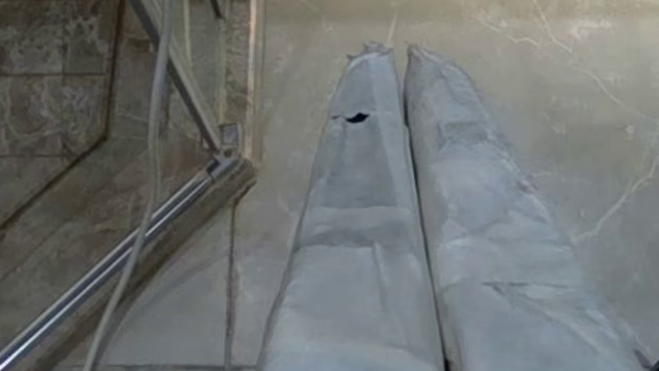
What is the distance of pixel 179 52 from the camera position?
52.1 centimetres

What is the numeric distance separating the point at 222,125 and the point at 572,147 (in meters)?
0.292

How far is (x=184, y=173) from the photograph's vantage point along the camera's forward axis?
652 millimetres

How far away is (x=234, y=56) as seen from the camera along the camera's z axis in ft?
2.239

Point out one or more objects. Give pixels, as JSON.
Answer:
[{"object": "glass shower door rail", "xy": [39, 326]}]

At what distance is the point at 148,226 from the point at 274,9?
226mm

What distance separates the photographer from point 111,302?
1.998 feet

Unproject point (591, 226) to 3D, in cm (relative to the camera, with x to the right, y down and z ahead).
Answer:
(20.9, 3.2, 66.6)

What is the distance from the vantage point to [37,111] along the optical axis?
0.675m

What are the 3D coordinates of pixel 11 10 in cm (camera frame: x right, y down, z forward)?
(-28.3, -15.4, 70.1)

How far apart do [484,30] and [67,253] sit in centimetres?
39.6

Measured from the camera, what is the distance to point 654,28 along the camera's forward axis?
2.333 feet

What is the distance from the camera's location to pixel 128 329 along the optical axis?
64.3 cm

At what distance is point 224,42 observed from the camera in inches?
26.72
